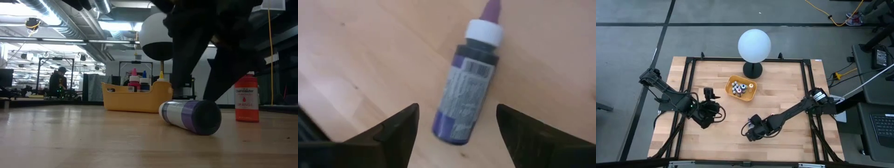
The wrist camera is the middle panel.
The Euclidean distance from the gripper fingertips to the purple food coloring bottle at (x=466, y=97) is 0.9 centimetres.
